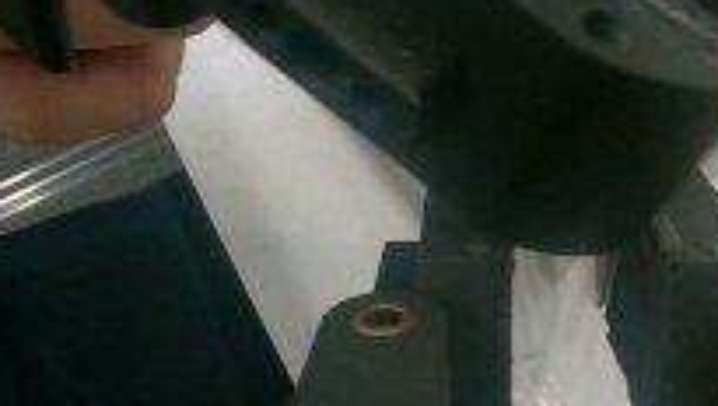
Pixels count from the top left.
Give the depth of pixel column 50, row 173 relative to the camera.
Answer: Close to 130.6 cm.
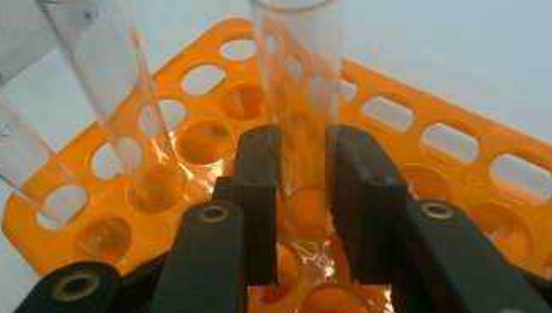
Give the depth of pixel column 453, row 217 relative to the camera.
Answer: Close to 7.1 cm.
